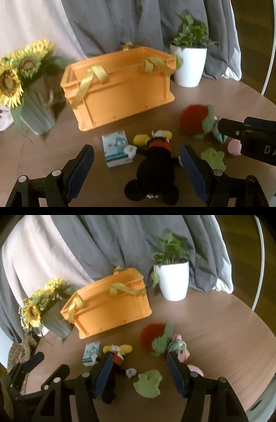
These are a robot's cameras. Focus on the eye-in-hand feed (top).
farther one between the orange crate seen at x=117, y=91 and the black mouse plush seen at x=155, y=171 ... orange crate
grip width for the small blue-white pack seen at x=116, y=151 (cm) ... 4.7
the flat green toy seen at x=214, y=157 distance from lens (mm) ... 199
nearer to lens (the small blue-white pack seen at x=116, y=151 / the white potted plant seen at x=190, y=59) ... small blue-white pack
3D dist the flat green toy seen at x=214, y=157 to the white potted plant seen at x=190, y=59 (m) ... 0.321
